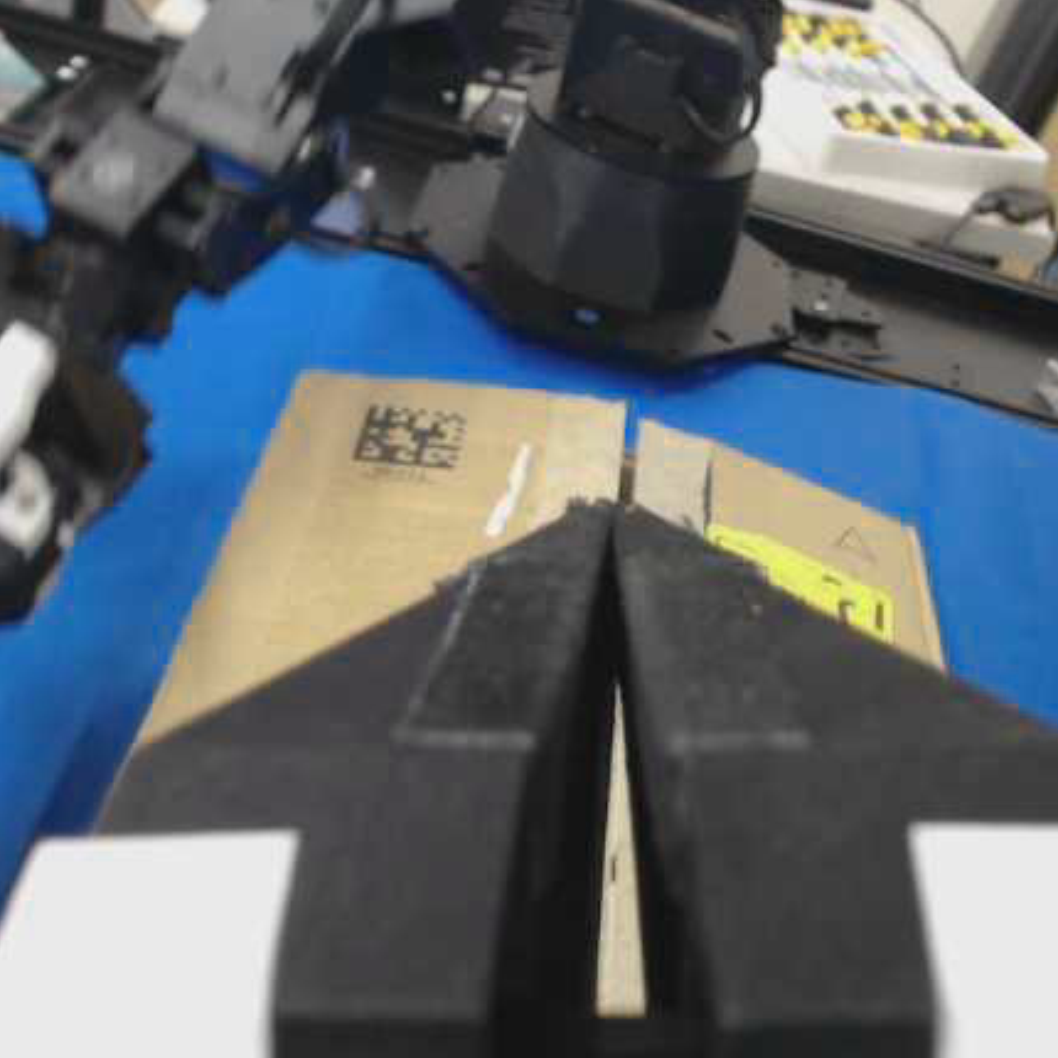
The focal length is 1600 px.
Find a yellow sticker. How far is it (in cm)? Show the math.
Location: (862, 604)
Endpoints: (707, 534), (893, 621)
Span in pixels = sqrt((893 - 707)**2 + (621 - 534)**2) = 205 px
Real span ~ 6.3 cm
Depth = focal length * real span / span in pixels = 1600 * 6.3 / 205 = 49.2 cm
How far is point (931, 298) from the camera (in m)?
0.993
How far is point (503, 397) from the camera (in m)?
0.497
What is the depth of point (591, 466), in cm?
47.3
